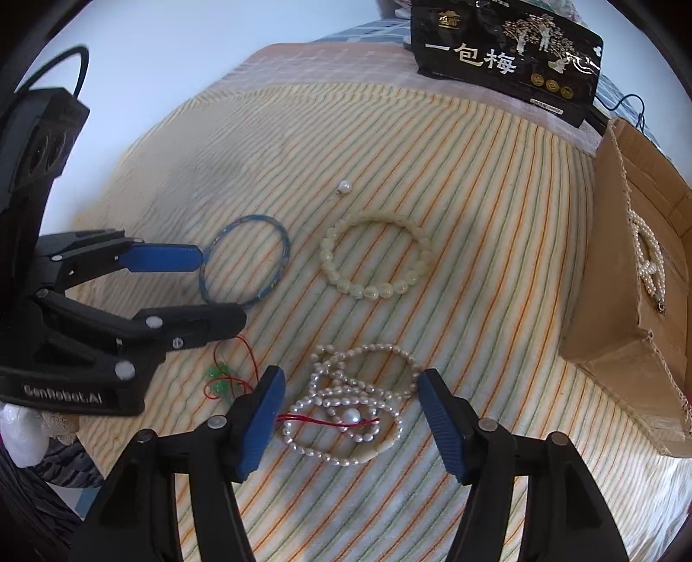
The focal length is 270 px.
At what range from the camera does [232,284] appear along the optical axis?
6.09 inches

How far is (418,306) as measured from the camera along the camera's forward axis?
131 mm

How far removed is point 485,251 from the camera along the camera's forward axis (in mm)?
136

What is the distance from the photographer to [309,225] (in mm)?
160

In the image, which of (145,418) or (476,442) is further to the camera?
(145,418)

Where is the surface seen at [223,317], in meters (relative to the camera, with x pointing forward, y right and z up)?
(0.110, -0.056, -0.007)

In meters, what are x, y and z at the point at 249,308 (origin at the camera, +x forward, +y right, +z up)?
(0.146, -0.057, -0.004)

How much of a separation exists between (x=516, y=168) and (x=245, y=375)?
235 millimetres

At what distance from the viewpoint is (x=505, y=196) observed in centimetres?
14.7

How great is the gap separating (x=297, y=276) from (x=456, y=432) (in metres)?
0.114

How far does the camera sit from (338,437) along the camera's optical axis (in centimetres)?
11.4

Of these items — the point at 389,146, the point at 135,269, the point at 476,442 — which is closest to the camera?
the point at 476,442

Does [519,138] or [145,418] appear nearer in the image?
[145,418]

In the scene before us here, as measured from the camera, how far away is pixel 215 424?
0.071m

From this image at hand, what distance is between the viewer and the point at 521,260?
130mm

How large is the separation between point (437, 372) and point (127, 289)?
24.6cm

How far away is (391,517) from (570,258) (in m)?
0.181

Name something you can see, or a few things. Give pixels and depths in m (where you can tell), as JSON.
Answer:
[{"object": "blue bangle", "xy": [245, 260]}, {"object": "pearl strands", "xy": [355, 407]}, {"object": "striped cloth", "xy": [475, 216], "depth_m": 0.145}]
